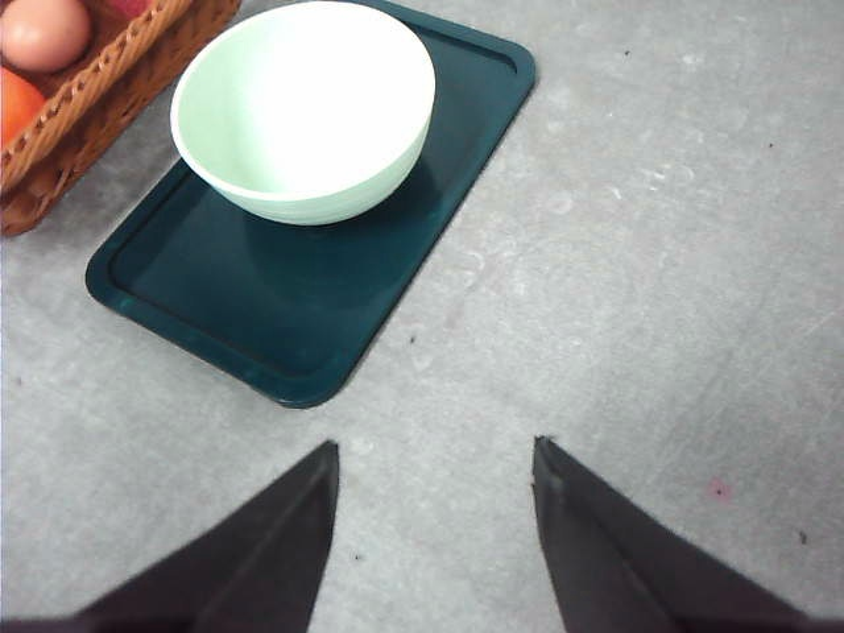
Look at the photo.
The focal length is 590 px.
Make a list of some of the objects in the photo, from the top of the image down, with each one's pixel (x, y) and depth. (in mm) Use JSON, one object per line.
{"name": "brown egg", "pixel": [42, 36], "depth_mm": 363}
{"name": "brown wicker basket", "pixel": [127, 65], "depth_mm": 327}
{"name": "orange fruit", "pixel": [20, 102], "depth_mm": 321}
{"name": "light green bowl", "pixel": [318, 112], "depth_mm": 356}
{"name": "dark green tray", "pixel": [288, 311], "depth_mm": 313}

